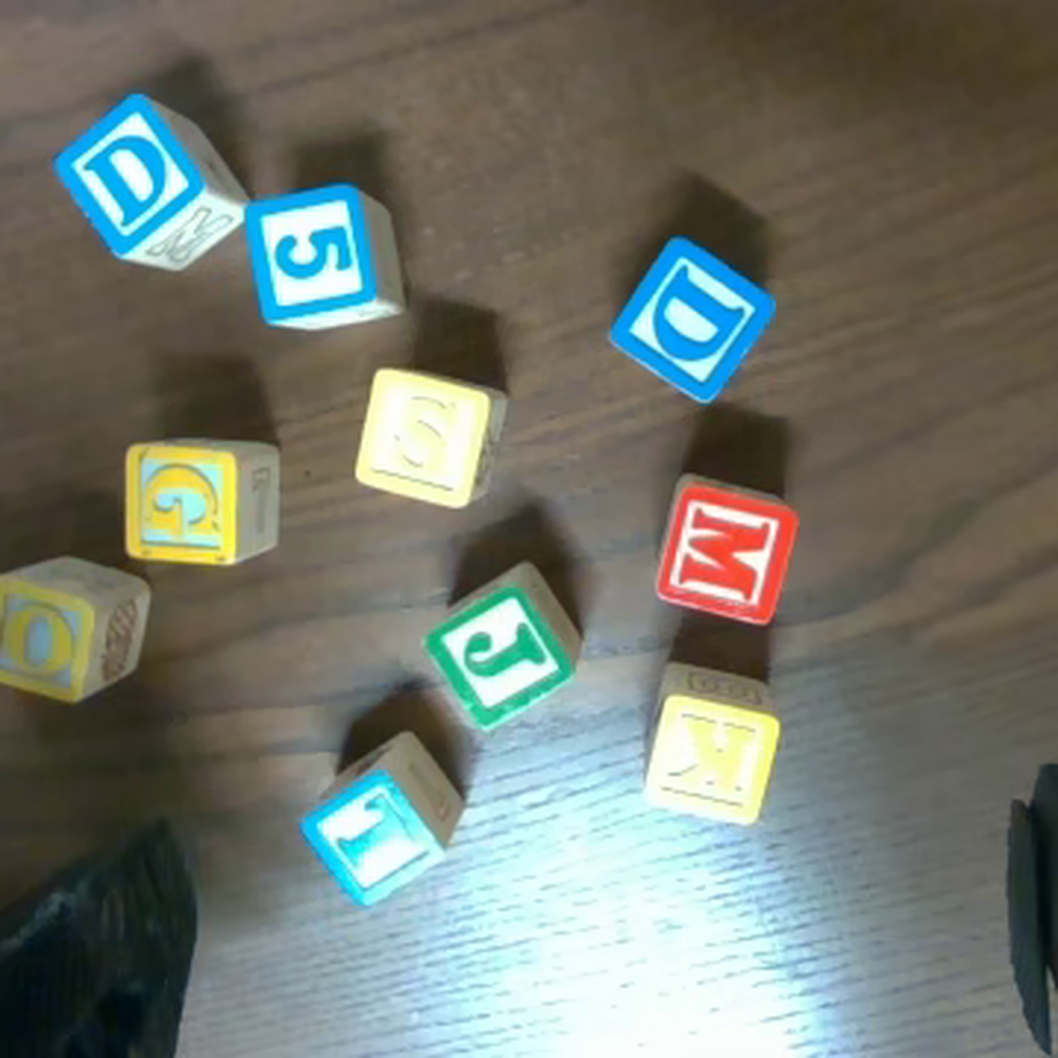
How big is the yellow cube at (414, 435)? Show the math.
True size ~ 3.3 cm
Opposite edges: (367, 425), (493, 453)
Size in pixels = sqrt((493 - 367)**2 + (453 - 425)**2) = 129 px
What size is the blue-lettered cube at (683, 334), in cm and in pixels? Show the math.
True size ~ 3.0 cm
Opposite edges: (657, 374), (727, 269)
Size in pixels = sqrt((727 - 657)**2 + (374 - 269)**2) = 126 px
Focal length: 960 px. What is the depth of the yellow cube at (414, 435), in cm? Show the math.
Depth = focal length * true size / size in pixels = 960 * 3.3 / 129 = 24.6 cm
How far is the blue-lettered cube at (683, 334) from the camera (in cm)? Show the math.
Depth = focal length * true size / size in pixels = 960 * 3.0 / 126 = 22.9 cm
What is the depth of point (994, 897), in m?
0.278
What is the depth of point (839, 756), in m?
0.276
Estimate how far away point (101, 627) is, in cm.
26.0
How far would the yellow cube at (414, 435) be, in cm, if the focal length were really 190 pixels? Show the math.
Depth = focal length * true size / size in pixels = 190 * 3.3 / 129 = 4.9 cm
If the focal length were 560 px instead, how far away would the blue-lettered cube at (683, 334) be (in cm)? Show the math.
Depth = focal length * true size / size in pixels = 560 * 3.0 / 126 = 13.3 cm
